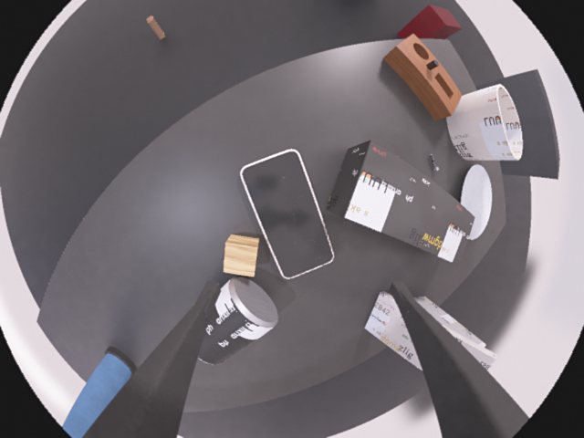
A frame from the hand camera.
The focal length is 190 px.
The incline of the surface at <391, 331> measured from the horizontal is 68°.
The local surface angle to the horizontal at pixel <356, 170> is 89°.
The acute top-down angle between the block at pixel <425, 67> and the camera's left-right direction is 42°.
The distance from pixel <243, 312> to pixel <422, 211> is 8.8 inches.
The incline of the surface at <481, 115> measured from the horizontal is 90°.
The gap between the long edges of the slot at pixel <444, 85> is 0.9 inches.
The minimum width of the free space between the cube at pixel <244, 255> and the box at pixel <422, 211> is 3.5 inches.
